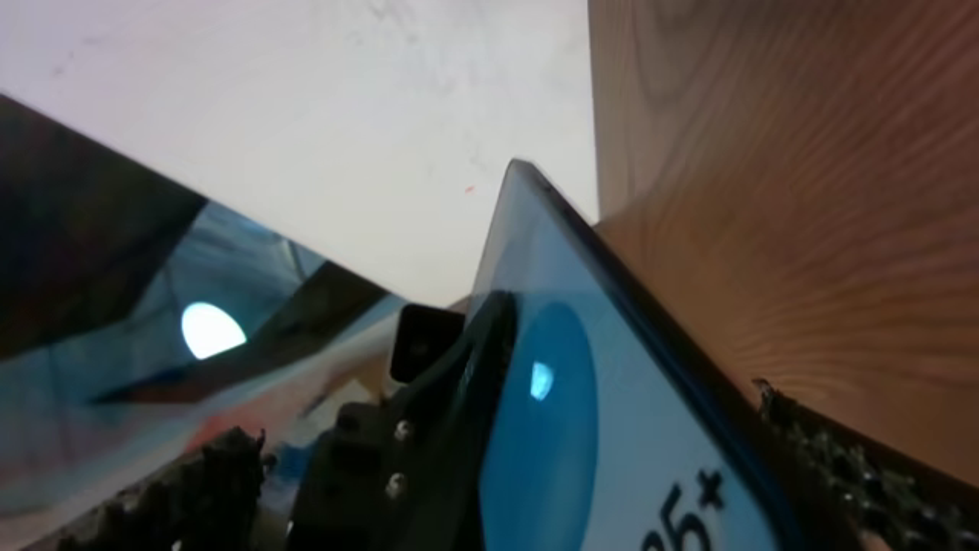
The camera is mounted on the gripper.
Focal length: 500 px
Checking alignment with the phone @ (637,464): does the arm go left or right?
Right
